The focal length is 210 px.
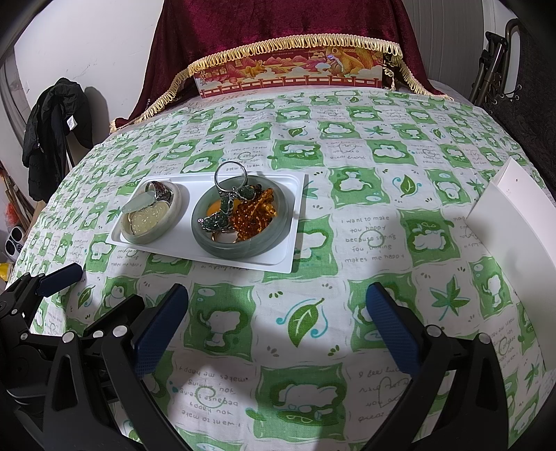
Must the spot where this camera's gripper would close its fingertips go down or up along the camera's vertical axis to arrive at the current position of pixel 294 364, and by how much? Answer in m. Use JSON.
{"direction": "down", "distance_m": 0.034}

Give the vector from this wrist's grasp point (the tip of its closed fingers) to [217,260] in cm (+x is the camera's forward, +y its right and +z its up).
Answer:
(0.6, -3.9, 1.4)

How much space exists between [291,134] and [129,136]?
14.05 inches

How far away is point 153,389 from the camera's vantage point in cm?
8.5

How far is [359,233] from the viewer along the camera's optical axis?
13.2cm

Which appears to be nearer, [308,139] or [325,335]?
[325,335]

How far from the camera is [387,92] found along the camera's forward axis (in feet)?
0.913

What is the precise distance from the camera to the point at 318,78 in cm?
34.1

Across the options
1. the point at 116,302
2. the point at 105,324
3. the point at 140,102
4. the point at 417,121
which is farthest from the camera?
the point at 140,102

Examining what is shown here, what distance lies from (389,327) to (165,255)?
15.2 cm

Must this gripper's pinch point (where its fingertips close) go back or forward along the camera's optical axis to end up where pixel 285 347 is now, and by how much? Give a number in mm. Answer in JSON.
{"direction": "back", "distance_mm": 30}

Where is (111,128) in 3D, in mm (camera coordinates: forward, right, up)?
(426, -471, 282)

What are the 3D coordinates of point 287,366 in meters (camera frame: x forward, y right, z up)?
(0.092, 0.006, -0.071)

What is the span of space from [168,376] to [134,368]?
0.201 feet

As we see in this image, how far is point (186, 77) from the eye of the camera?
38.3 cm

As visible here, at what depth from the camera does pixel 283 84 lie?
367 millimetres

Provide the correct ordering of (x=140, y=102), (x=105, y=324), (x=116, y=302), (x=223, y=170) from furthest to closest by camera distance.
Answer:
(x=140, y=102)
(x=223, y=170)
(x=116, y=302)
(x=105, y=324)

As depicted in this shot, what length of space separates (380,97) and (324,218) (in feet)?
0.885

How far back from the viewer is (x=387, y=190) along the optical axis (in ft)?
0.489

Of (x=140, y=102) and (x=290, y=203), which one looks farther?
(x=140, y=102)

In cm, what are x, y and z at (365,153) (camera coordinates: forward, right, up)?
(17.9, 8.3, 6.9)

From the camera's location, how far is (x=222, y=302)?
119mm

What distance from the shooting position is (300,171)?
172 millimetres

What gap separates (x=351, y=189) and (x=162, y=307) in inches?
5.73

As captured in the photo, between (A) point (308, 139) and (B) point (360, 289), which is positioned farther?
(A) point (308, 139)

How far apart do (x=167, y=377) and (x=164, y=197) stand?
14.6cm

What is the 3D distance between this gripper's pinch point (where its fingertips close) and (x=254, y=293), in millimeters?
17
